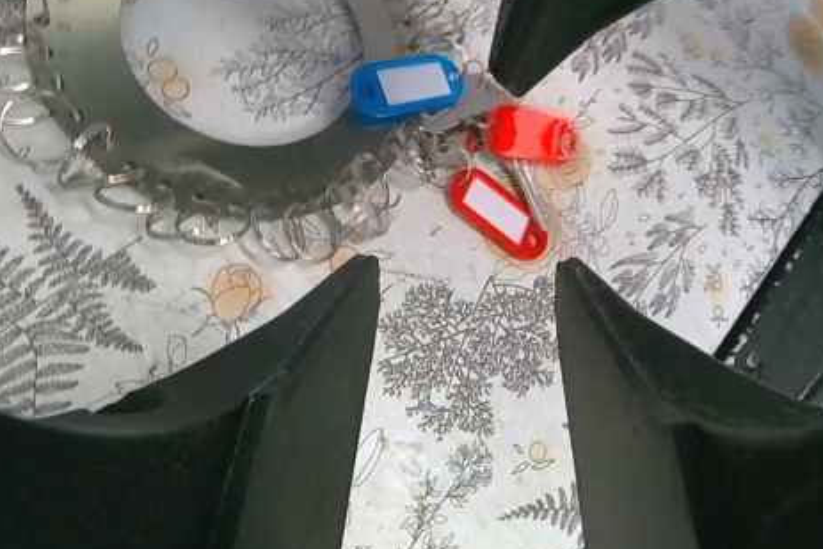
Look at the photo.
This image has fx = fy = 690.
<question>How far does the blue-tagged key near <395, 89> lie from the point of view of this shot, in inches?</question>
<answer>10.4in</answer>
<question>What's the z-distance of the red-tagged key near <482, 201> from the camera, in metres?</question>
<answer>0.279m</answer>
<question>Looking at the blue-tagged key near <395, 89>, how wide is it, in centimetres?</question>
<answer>2.3cm</answer>
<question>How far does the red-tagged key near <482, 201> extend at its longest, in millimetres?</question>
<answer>49mm</answer>
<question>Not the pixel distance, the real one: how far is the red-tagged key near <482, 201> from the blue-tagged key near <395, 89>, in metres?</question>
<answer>0.056m</answer>
